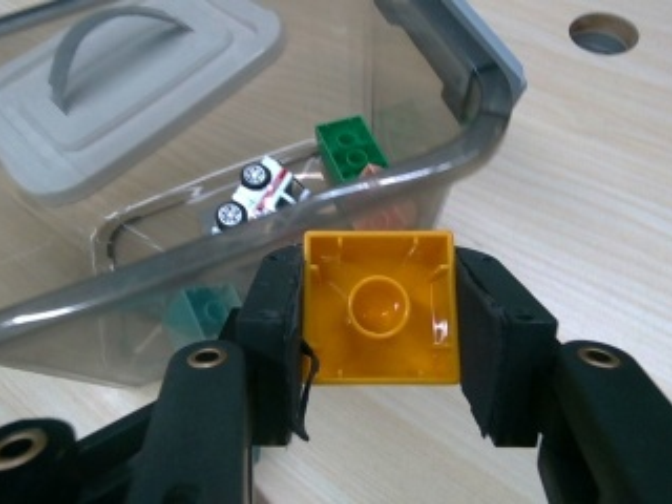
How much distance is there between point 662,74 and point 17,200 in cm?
47.0

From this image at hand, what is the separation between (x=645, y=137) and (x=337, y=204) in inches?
10.40

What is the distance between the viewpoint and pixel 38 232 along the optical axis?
310 millimetres

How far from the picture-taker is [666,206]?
272 millimetres

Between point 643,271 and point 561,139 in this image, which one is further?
point 561,139

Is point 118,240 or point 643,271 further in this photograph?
point 118,240

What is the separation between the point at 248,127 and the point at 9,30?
155 millimetres

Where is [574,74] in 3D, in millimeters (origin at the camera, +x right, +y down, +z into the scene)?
(174, -130, 330)

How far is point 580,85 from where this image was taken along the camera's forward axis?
325 millimetres

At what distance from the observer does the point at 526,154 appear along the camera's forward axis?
301 mm

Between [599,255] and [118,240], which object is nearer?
[599,255]

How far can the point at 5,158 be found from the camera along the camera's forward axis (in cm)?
33.9

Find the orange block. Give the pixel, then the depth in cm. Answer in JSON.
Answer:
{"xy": [381, 307], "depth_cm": 9.5}

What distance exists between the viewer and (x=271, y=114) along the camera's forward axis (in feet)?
1.12

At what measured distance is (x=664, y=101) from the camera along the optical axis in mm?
310

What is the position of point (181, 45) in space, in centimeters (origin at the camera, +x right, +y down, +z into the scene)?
(-12.9, -17.3, 38.1)

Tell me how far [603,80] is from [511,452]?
0.27m

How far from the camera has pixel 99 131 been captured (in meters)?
0.34
